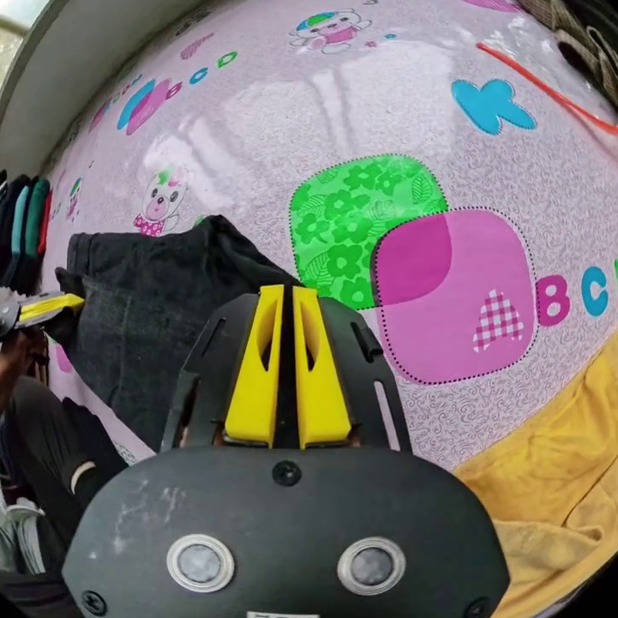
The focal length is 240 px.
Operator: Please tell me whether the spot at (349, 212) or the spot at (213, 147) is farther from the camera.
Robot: The spot at (213, 147).
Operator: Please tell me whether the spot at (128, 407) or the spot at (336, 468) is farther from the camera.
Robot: The spot at (128, 407).
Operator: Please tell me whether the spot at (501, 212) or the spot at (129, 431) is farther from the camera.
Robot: The spot at (129, 431).
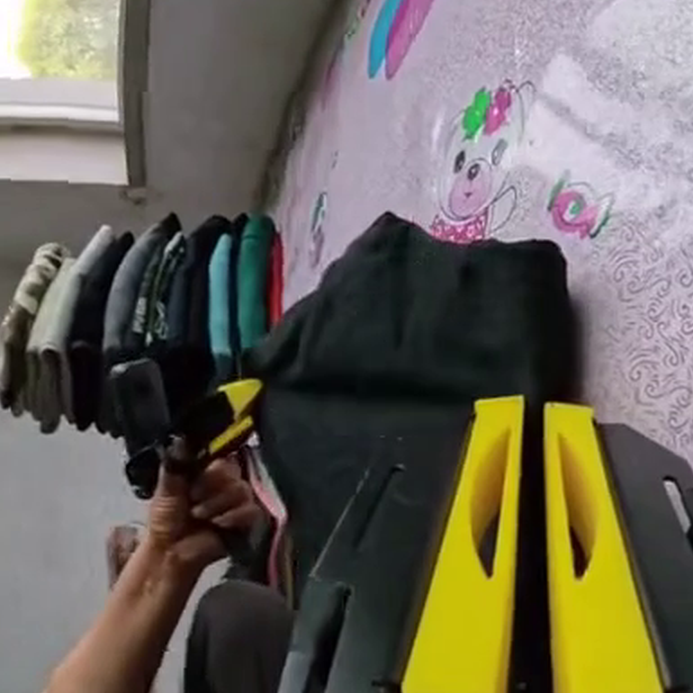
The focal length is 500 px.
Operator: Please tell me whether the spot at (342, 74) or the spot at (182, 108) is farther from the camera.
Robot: The spot at (182, 108).
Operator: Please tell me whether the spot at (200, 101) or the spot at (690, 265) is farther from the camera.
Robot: The spot at (200, 101).
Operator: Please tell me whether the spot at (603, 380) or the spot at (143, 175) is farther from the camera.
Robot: The spot at (143, 175).
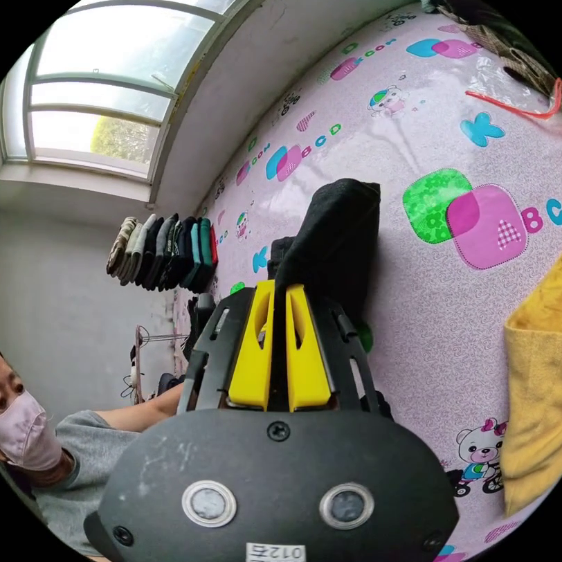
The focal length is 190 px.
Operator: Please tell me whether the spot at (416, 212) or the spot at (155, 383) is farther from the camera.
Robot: The spot at (155, 383).
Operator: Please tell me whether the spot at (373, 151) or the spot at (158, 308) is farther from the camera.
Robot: The spot at (158, 308).
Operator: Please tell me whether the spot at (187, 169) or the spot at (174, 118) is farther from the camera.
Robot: The spot at (187, 169).
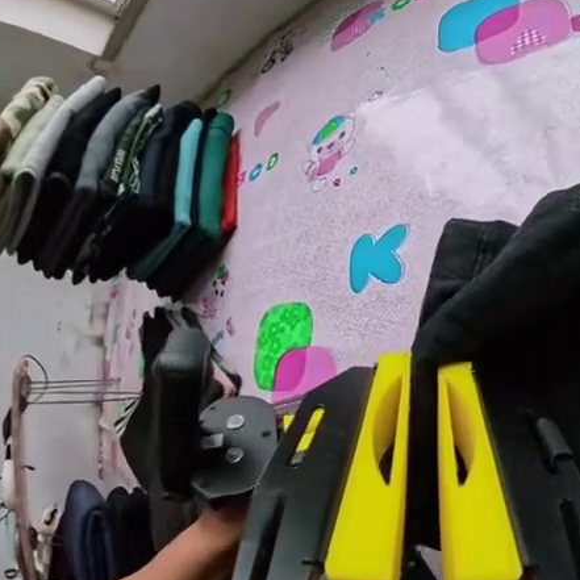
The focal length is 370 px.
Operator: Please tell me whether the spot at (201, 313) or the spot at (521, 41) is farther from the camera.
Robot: The spot at (201, 313).
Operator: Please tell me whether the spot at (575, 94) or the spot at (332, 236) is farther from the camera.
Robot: The spot at (332, 236).
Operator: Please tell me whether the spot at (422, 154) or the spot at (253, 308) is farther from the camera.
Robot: The spot at (253, 308).
